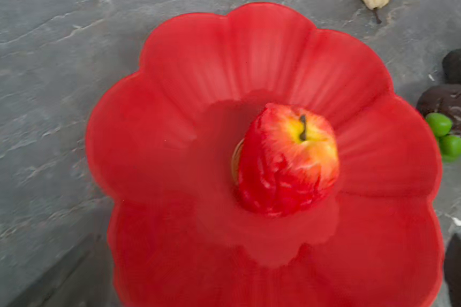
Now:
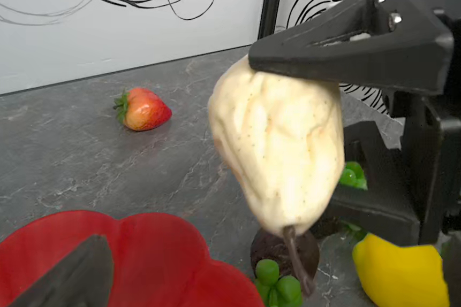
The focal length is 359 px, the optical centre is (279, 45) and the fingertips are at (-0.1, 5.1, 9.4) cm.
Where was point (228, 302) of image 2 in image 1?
[405, 133]
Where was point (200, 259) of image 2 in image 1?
[385, 89]
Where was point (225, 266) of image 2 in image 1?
[404, 104]
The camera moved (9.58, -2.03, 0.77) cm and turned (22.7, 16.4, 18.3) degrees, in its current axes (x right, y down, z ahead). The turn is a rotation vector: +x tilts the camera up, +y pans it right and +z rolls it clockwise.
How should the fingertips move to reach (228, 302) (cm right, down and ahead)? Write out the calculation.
Same point in image 1: (405, 133)
Lens distortion: small
Corrected for the turn = (405, 133) rotated by (-22.7, -16.4, -18.3) degrees = (356, 258)
Disparity in x = 356 − 228 = 128 px
Pixels from centre = 356 − 279 = 77 px
Depth = (focal length × move right − pixels from centre × move ahead) / disparity = (359 × 9.58 − 77 × 0.77) / 128 = (3439.22 − 59.29) / 128 = 3379.93 / 128 = 26.4 cm
Right of the camera ≈ -3.7 cm
Down from the camera ≈ 17.6 cm
Offset = (right, down, depth) − fingertips = (-3.7, 17.6, 26.4) − (-0.1, 5.1, 9.4) = (-3.6, 12.5, 17.0) cm
Would closing now pinch that exact spot? no
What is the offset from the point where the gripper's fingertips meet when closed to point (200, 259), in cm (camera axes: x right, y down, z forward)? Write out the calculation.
Same point in image 1: (385, 89)
Lens distortion: small
Corrected for the turn = (385, 89) rotated by (-22.7, -16.4, -18.3) degrees = (319, 218)
Disparity in x = 319 − 200 = 119 px
Pixels from centre = 319 − 279 = 40 px
Depth = (focal length × move right − pixels from centre × move ahead) / disparity = (359 × 9.58 − 40 × 0.77) / 119 = (3439.22 − 30.8) / 119 = 3408.42 / 119 = 28.6 cm
Right of the camera ≈ -6.3 cm
Down from the camera ≈ 15.8 cm
Offset = (right, down, depth) − fingertips = (-6.3, 15.8, 28.6) − (-0.1, 5.1, 9.4) = (-6.2, 10.7, 19.2) cm
Would closing now pinch that exact spot? no
